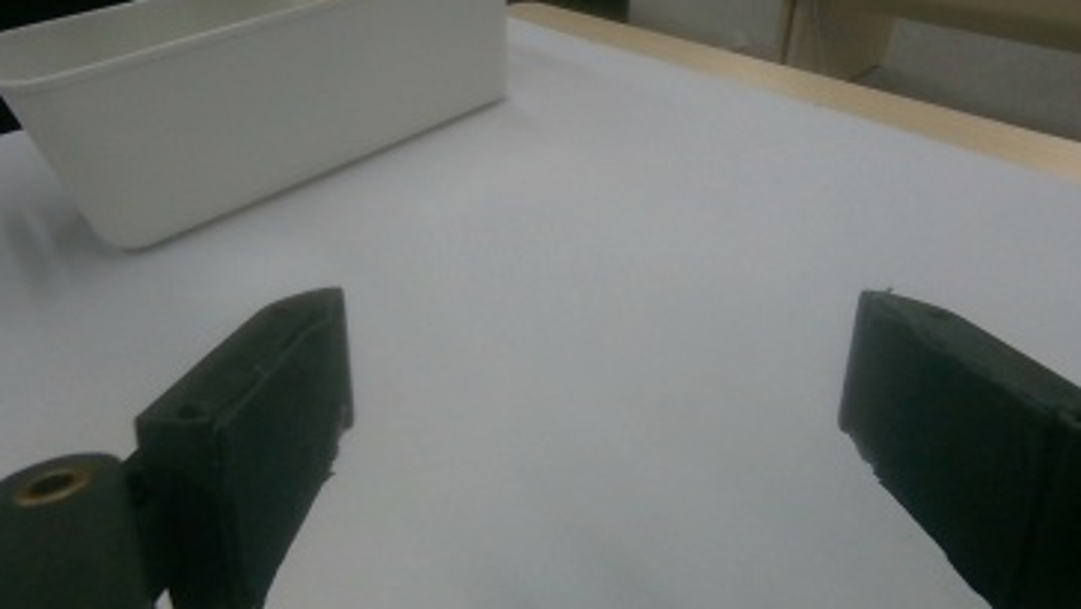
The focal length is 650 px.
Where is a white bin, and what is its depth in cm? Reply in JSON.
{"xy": [197, 93], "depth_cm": 31.0}
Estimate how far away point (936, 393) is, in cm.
8.1
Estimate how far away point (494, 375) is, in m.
0.252
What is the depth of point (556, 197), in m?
0.347
